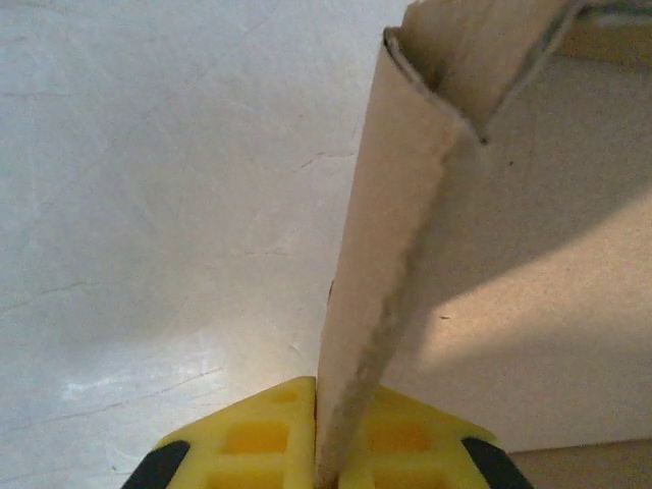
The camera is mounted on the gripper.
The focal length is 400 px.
**Question:** Give an estimate of the distance between the spot at pixel (105, 249) and the spot at pixel (421, 427). Give it in centimetres. A rough figure will do. Write numbers in words.
**Answer:** eight centimetres

**Question:** The spot at pixel (35, 338) is less than 18 centimetres from camera, true? Yes or no?
**Answer:** yes

**Question:** how far is it the spot at pixel (193, 267) to the spot at pixel (503, 330)
Give it in centimetres. A rough figure will do. Write numbers in words.
**Answer:** eleven centimetres

**Question:** Work out which of the spot at pixel (193, 267) and the spot at pixel (452, 340) is closer to the camera.
**Answer:** the spot at pixel (193, 267)

**Question:** I want the one farther from the camera, the spot at pixel (494, 344) or the spot at pixel (105, 249).
**Answer:** the spot at pixel (494, 344)

**Question:** Going by depth from the camera, is the spot at pixel (421, 427) the nearer one relative to the spot at pixel (503, 330)? Yes or no?
**Answer:** yes

**Question:** Say how far the spot at pixel (494, 344) is from the spot at pixel (35, 338). Give it in centimetres. A rough figure will do. Write numbers in words.
**Answer:** fourteen centimetres

